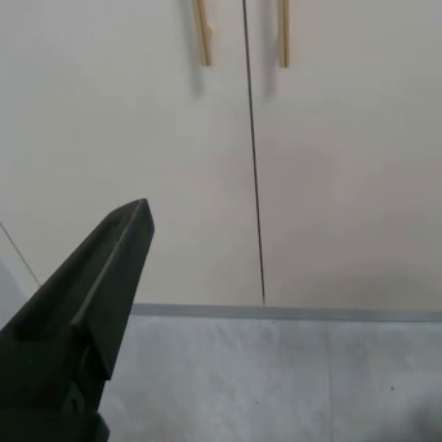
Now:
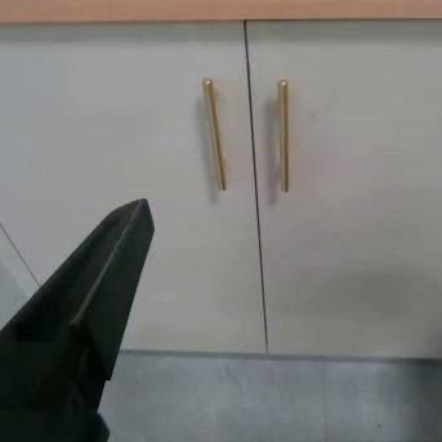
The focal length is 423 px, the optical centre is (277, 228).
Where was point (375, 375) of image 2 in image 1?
[386, 335]
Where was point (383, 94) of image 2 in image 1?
out of view
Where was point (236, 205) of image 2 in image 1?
[225, 97]
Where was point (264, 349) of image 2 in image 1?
[261, 302]
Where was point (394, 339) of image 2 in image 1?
[411, 288]
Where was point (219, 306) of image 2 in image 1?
[208, 243]
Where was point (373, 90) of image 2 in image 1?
out of view
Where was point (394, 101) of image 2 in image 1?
out of view
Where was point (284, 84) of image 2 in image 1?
out of view
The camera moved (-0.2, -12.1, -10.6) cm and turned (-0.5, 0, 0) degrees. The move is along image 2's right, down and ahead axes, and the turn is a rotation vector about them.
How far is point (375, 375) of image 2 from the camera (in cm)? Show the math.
In image 1: (386, 335)
Lens distortion: small
Corrected for the turn = (386, 335) rotated by (0.5, 0, 0) degrees = (386, 331)
Disparity in y = 331 - 375 = -44 px
Pixels from centre = 331 - 228 = 103 px
Depth = (focal length * move down - pixels from centre * move ahead) / disparity = (423 * (-12.1) - 103 * (-10.6)) / (-44) = (-5118.3 - (-1091.8)) / (-44) = -4026.5 / (-44) = 91.5 cm
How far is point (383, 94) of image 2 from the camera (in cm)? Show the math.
In image 1: out of view, so can't triangulate
Depth by eye ≈ 46.3 cm
